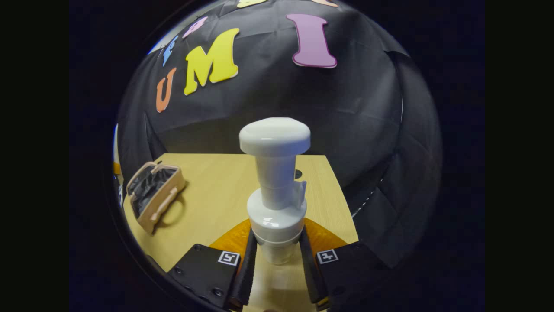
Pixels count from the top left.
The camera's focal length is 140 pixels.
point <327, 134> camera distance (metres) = 0.568
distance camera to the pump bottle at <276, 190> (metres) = 0.081
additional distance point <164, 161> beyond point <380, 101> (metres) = 0.211
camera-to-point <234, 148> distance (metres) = 0.670
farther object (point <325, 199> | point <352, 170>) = point <352, 170>
